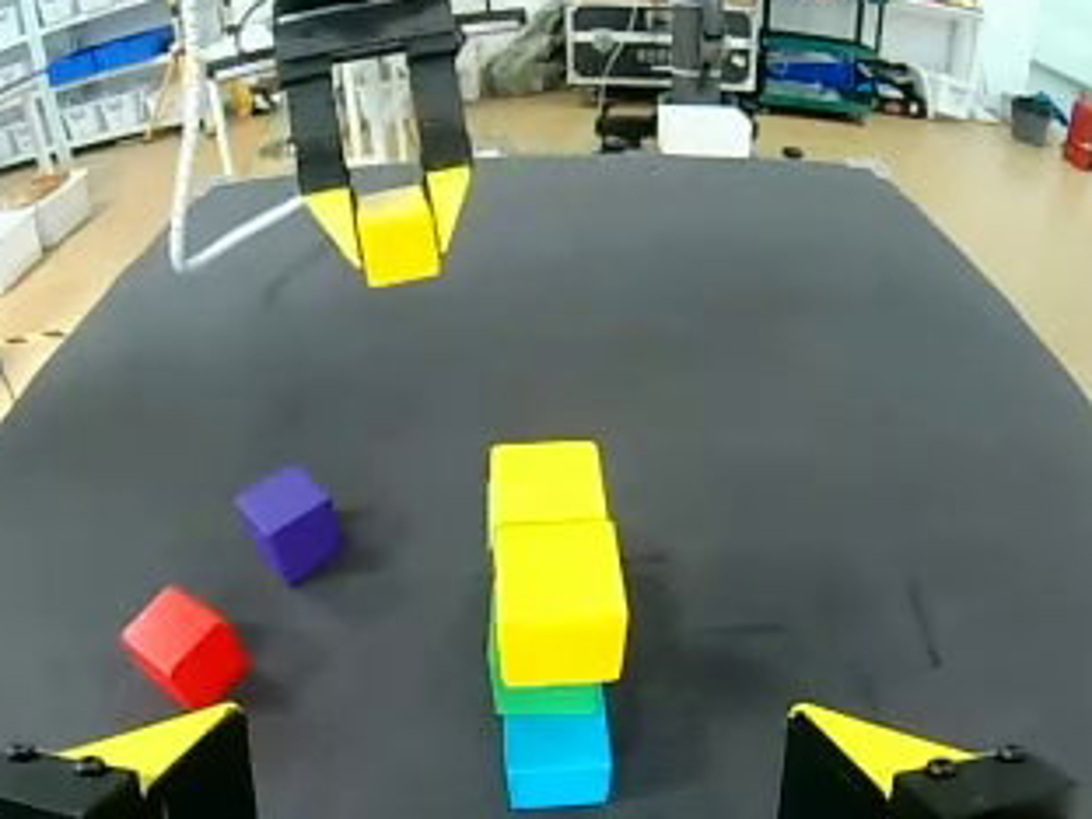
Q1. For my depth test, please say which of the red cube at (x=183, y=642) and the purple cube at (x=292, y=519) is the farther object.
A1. the purple cube

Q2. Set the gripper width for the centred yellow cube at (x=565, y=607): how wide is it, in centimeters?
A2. about 3.0 cm

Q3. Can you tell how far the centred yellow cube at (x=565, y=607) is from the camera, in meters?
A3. about 0.167 m

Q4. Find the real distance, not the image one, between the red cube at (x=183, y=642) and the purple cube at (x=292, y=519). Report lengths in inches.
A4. about 2.6 in

